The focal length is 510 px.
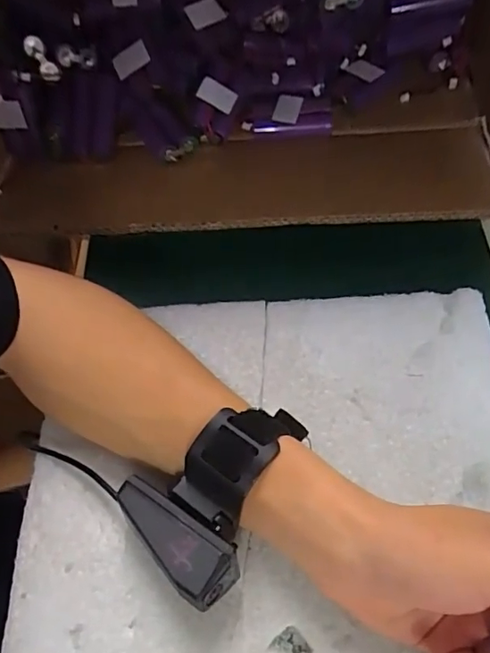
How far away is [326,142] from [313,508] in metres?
0.34

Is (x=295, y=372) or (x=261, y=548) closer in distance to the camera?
(x=261, y=548)

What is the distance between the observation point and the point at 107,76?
17.78 inches

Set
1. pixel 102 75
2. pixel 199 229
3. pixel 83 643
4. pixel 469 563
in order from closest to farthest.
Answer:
pixel 469 563 < pixel 83 643 < pixel 199 229 < pixel 102 75

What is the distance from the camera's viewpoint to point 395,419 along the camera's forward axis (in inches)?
11.55

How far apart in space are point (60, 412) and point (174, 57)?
1.048ft

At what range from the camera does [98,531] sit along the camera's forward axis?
0.861ft

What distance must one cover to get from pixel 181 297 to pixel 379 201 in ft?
0.55

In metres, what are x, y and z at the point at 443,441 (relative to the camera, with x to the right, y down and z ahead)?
(0.112, 0.069, 0.283)

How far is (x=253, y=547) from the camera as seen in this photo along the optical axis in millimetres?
257

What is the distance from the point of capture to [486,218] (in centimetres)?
39.6

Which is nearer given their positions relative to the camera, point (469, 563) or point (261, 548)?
point (469, 563)

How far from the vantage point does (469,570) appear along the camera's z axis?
0.586ft

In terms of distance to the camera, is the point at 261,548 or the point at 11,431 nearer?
the point at 261,548

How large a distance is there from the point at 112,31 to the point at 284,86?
14.8 cm

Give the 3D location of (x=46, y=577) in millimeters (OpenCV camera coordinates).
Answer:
(-105, 136, 250)

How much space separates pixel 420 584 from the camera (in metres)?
0.18

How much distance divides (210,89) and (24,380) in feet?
0.96

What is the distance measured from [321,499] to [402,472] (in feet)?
0.28

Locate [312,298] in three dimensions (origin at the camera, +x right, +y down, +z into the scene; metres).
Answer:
(0.046, -0.013, 0.355)

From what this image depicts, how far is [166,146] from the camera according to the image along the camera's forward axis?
0.44 m

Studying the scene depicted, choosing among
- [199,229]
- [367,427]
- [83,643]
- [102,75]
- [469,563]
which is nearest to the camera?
[469,563]

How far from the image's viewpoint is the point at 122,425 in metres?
0.26
